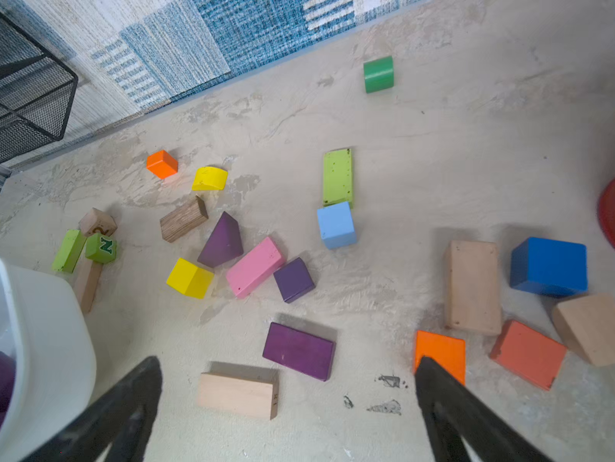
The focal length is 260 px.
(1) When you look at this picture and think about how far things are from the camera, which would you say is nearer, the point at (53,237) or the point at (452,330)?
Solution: the point at (452,330)
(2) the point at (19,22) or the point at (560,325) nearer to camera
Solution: the point at (560,325)
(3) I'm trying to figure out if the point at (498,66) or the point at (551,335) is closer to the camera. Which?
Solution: the point at (551,335)
